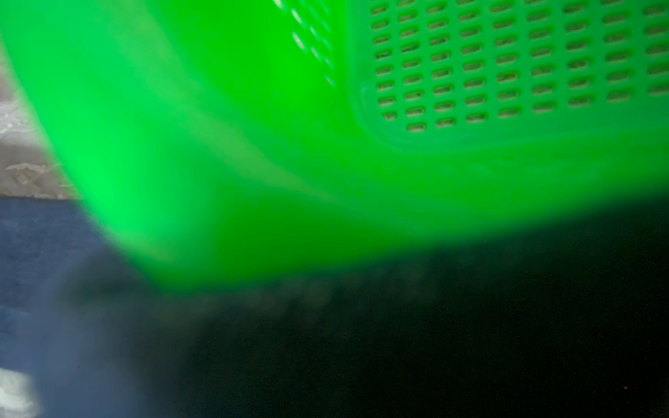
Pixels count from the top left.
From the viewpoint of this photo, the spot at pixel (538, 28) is 10.1 cm away.
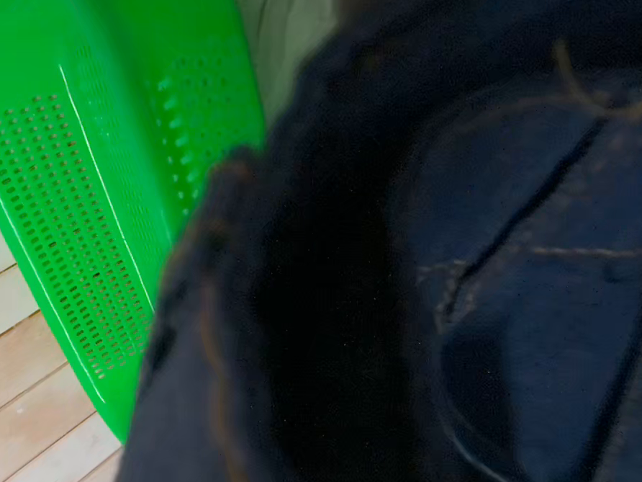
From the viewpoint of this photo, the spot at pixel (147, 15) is 18.5 cm away.
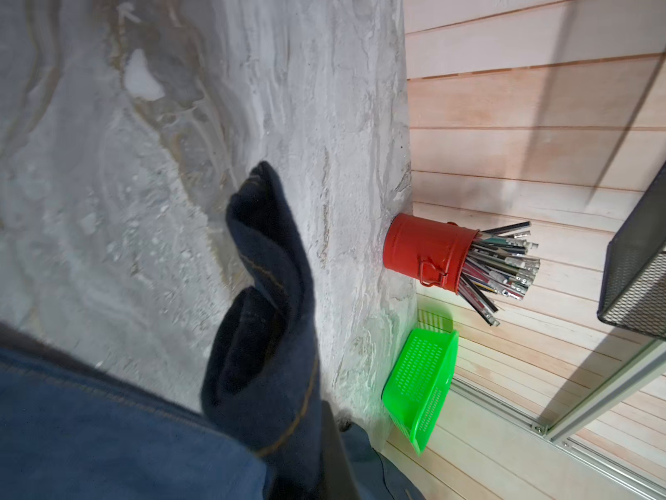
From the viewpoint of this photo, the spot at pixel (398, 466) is 89.2 cm away.
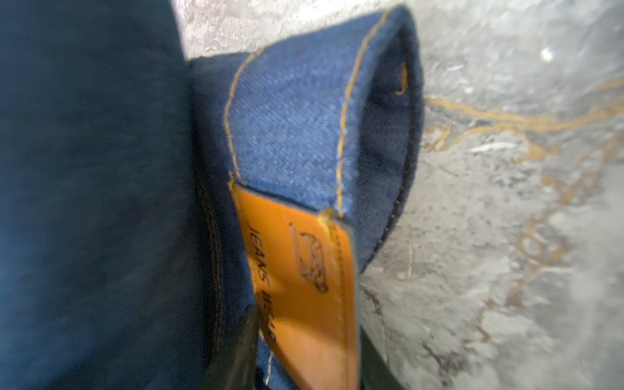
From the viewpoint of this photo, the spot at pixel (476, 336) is 6.9 cm away.
